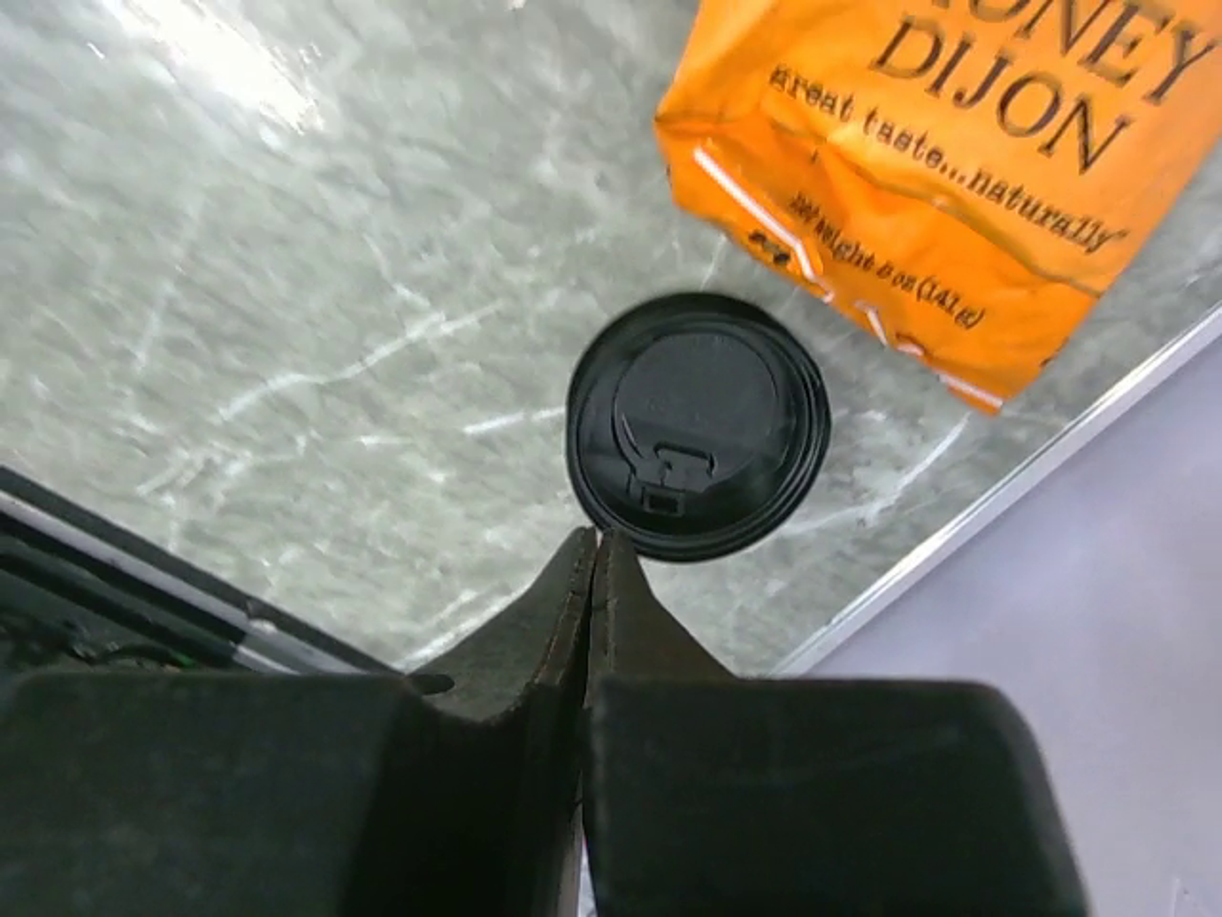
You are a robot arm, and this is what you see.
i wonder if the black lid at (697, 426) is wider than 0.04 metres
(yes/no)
yes
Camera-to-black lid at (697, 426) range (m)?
0.270 metres
